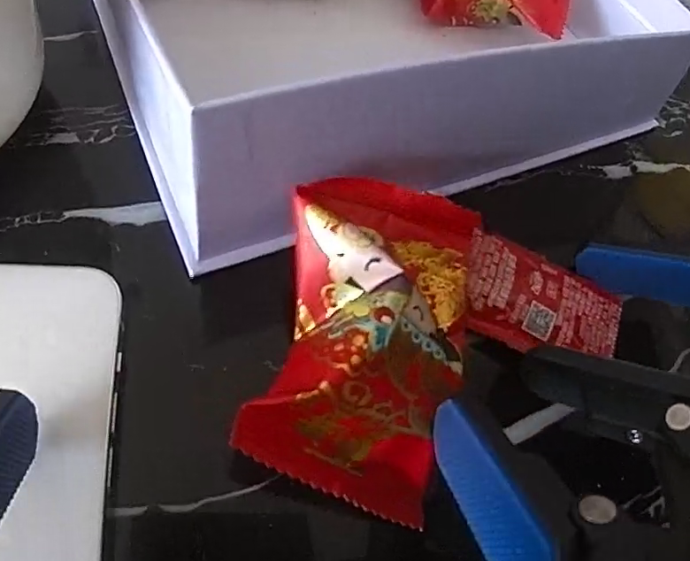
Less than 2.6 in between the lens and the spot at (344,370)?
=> no
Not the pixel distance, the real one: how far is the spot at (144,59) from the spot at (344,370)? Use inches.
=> My estimate is 3.5 in.
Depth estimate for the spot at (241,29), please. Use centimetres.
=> The depth is 19.7 cm.
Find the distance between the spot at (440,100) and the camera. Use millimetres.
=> 132 mm from the camera.
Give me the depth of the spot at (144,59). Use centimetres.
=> Close to 12.0 cm.
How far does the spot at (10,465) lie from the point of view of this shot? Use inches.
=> Somewhere near 3.4 in.
